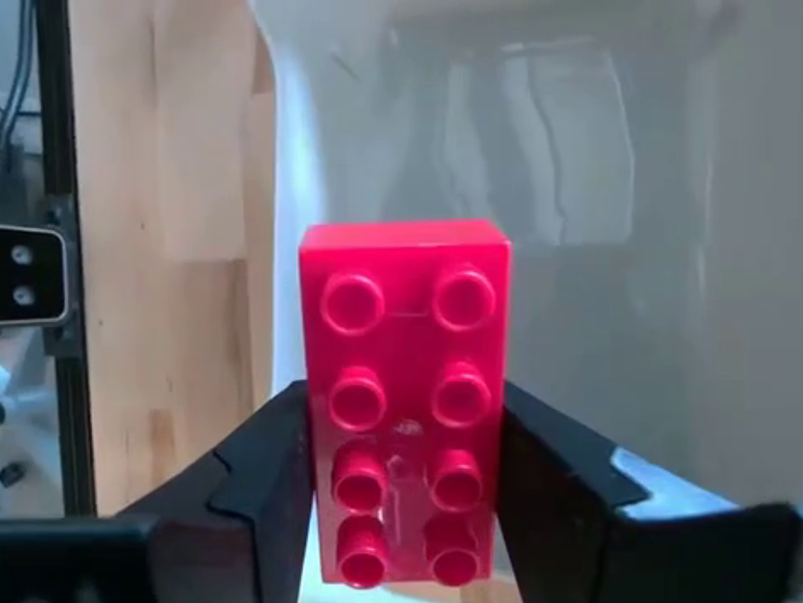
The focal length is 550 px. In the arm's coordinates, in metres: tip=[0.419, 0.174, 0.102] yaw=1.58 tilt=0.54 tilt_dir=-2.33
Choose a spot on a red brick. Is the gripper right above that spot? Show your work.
Red brick: at (407, 401)
Going straight down, the gripper lands at: (399, 402)
Offset right in the image ≈ 0.007 m
Offset up in the image ≈ 0.004 m
Image right, in the arm's axes = (cos(yaw), sin(yaw)) = (cos(1.58), sin(1.58)) = (-0.009, 1.000)
Image up, in the arm's axes = (-sin(yaw), cos(yaw)) = (-1.000, -0.009)
Move = offset right × image right + offset up × image up = 0.007 × (-0.009, 1.000) + 0.004 × (-1.000, -0.009) = (-0.004, 0.007) m
Target = tip + move = (0.419, 0.174) + (-0.004, 0.007) = (0.415, 0.181) m
Distance to move = √((-0.004)² + 0.007²) = 0.008 m
Lined up (within 0.02 m)? 0.008 < 0.02, so yes
